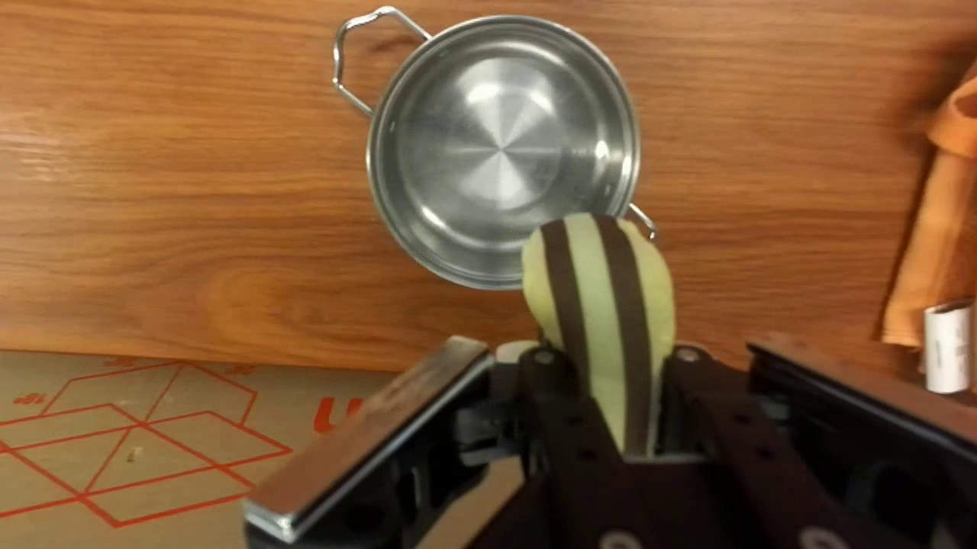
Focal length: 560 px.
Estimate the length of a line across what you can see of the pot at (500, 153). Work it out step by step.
True span ≈ 10.0 cm
Opposite edges: (367, 177), (624, 87)
Span in pixels = √((624 - 367)² + (177 - 87)²) = 272 px
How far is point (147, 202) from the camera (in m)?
0.253
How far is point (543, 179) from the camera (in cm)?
23.4
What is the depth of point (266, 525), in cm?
7.9
